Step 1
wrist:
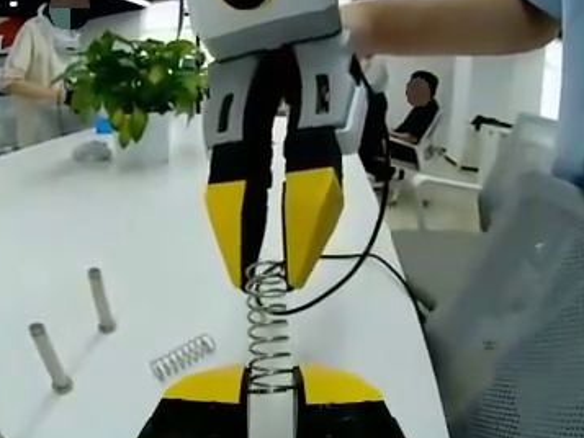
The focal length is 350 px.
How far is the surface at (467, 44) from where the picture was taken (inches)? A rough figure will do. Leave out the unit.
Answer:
10
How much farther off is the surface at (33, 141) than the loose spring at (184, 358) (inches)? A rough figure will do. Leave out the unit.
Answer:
37
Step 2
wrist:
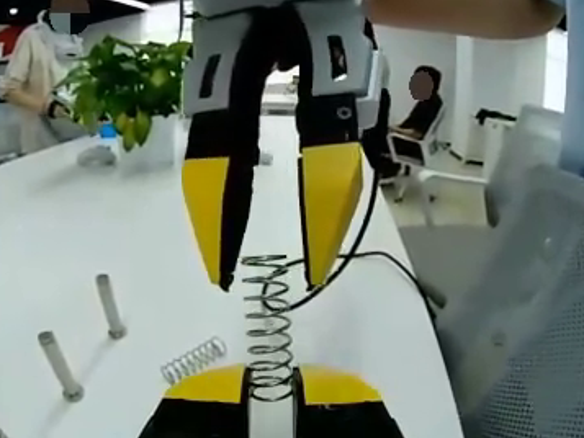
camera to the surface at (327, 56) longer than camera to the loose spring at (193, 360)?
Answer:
No.
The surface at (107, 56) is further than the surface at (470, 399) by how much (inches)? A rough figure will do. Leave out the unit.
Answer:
16
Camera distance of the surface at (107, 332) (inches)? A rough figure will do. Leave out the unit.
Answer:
10
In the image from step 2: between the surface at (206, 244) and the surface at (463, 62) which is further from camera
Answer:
surface at (463, 62)
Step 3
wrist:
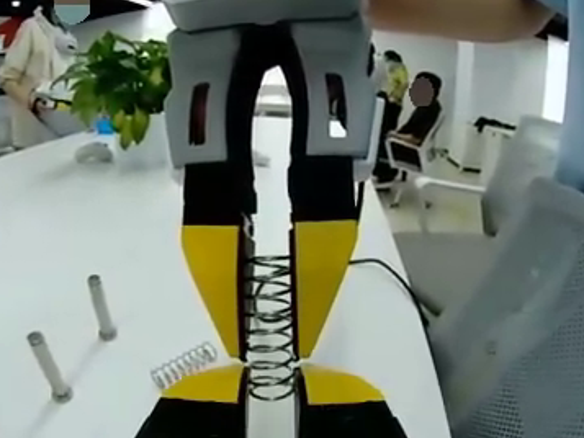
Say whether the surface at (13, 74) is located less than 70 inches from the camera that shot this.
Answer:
Yes.
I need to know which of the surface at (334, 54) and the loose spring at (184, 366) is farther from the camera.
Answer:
loose spring at (184, 366)
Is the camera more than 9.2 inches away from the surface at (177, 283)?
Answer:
Yes.
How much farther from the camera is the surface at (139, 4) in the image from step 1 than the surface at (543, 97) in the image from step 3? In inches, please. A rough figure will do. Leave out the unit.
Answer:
45
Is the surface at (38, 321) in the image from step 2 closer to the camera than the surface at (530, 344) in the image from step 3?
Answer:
No.
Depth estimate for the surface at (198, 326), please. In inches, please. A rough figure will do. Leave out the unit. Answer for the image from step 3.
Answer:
11
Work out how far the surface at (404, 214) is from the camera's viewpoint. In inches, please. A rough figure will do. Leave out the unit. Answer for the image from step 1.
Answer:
105
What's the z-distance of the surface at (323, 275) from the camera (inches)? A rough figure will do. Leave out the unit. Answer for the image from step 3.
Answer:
4
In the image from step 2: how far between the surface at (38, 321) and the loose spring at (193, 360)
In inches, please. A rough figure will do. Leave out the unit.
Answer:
7
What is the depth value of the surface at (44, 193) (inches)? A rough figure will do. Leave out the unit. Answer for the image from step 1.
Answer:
22
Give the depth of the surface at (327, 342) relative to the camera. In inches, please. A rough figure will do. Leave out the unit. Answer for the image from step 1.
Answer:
11
